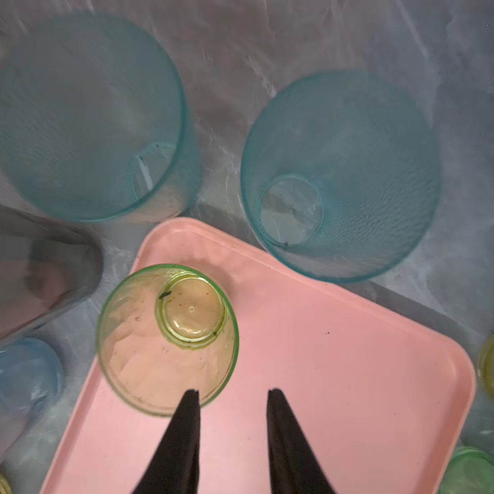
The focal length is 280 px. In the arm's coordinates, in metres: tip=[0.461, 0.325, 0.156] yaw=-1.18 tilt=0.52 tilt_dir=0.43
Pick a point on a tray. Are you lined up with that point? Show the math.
Tray: at (377, 381)
Going straight down, the gripper lands at: (243, 324)
Gap right in the picture ~ 0.104 m
Gap up in the picture ~ -0.041 m
Picture right, in the arm's axes = (cos(yaw), sin(yaw)) = (cos(-1.18), sin(-1.18)) = (0.381, -0.925)
Picture up, in the arm's axes = (-sin(yaw), cos(yaw)) = (0.925, 0.381)
Move = gap right * picture right + gap up * picture up = 0.104 * (0.381, -0.925) + (-0.041) * (0.925, 0.381) = (0.002, -0.112) m
Target = tip + move = (0.461, 0.325) + (0.002, -0.112) = (0.463, 0.213) m
Distance to move = sqrt(0.002**2 + (-0.112)**2) = 0.112 m
Lined up (within 0.02 m)? 0.112 >= 0.02, so no
